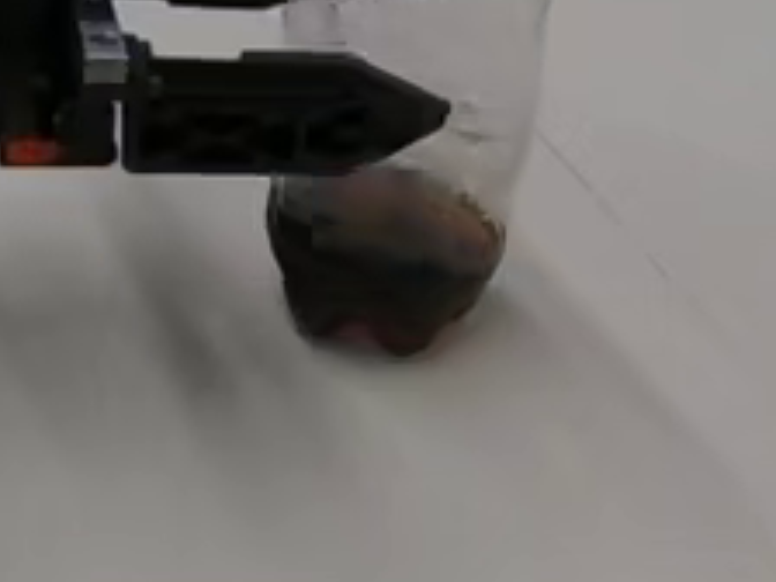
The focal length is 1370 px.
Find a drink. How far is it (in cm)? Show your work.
Location: (386, 254)
Opposite edges: (278, 261), (497, 261)
Size in pixels = 497 - 278 = 219 px
Actual size ~ 6.1 cm
Distance from the camera = focal length * actual size / size in pixels = 1370 * 6.1 / 219 = 38.2 cm
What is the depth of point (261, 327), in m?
0.40
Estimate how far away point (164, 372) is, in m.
0.38
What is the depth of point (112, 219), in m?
0.43
